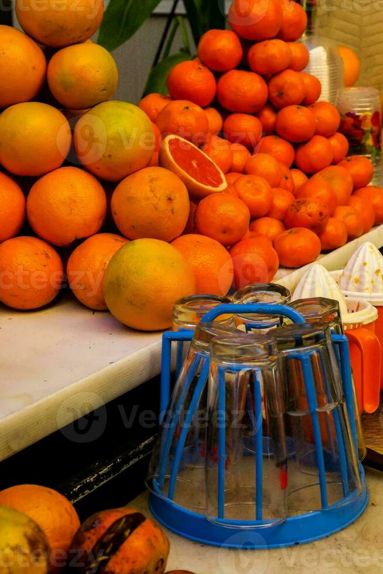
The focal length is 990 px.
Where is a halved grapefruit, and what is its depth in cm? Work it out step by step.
Location: (191, 167)
Edge pixels: (162, 141), (223, 191)
Apparent size = √((223 - 162)² + (191 - 141)²) = 79 px
Actual size ≈ 8.3 cm
Depth = focal length × actual size / apparent size = 990 × 8.3 / 79 = 104.0 cm
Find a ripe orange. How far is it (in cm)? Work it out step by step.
Location: (147, 283)
Edge pixels: (123, 323), (170, 245)
Apparent size = √((170 - 123)² + (323 - 245)²) = 91 px
Actual size ≈ 8.2 cm
Depth = focal length × actual size / apparent size = 990 × 8.2 / 91 = 89.2 cm
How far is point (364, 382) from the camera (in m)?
0.88
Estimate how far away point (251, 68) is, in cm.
128.7
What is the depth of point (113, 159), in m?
0.96
